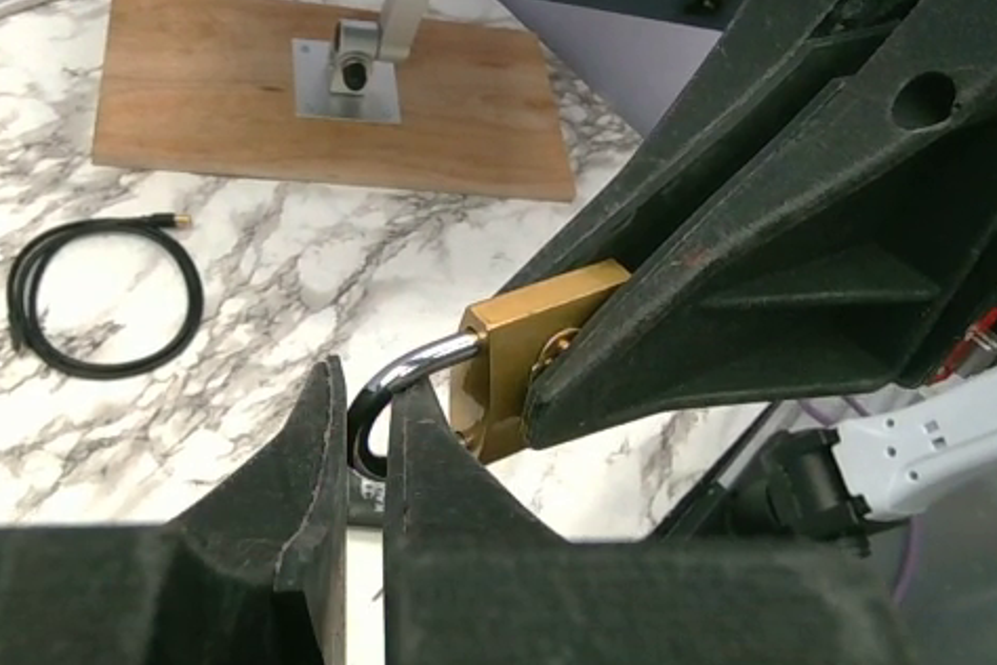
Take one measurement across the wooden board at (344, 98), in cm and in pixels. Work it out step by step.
Actual size ≈ 43.9 cm
Edge pixels: (105, 70), (562, 125)
Size in pixels = √((562 - 105)² + (125 - 70)²) = 460 px
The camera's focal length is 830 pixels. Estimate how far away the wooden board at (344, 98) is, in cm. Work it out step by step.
Distance from the camera = focal length × actual size / size in pixels = 830 × 43.9 / 460 = 79.2 cm
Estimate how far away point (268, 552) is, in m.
0.070
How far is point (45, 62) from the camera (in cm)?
72.8
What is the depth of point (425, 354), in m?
0.138
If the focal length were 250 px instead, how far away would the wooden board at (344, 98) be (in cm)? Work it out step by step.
Distance from the camera = focal length × actual size / size in pixels = 250 × 43.9 / 460 = 23.9 cm
